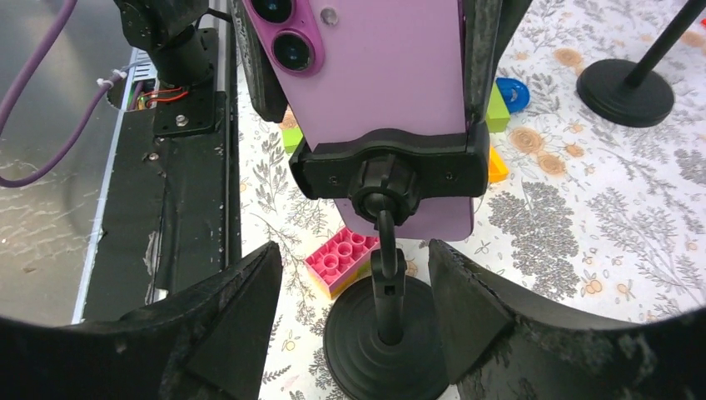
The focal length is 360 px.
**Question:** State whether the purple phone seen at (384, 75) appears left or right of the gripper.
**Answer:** Right, I think.

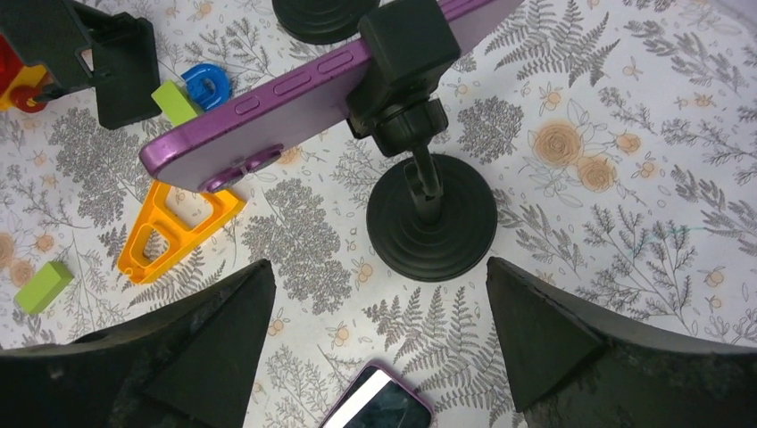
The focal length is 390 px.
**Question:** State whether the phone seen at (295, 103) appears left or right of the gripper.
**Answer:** Left, I think.

